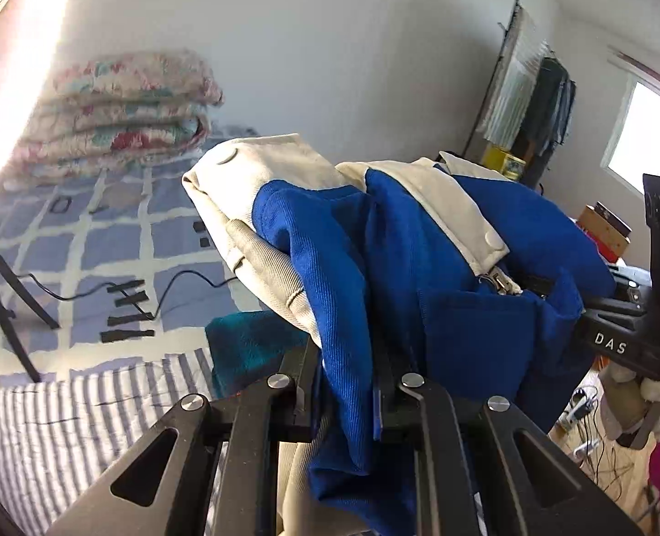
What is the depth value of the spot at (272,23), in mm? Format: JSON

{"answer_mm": 779}

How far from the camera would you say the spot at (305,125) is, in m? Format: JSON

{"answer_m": 1.205}

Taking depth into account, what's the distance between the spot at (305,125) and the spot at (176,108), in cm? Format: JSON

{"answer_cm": 75.7}

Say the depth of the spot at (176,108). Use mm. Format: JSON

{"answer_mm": 554}

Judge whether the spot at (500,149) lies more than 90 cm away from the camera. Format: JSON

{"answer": true}

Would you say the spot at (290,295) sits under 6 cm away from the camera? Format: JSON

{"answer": false}

